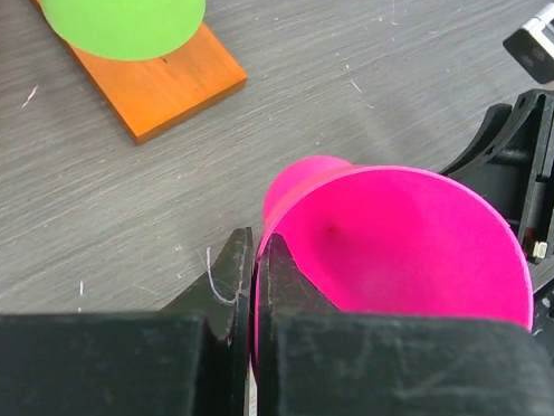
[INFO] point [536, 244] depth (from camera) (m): 0.257
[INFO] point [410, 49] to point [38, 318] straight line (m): 0.526
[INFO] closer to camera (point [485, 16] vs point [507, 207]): point [507, 207]
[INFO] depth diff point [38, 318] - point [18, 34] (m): -0.346
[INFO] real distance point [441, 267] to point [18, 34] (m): 0.414
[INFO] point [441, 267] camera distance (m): 0.142
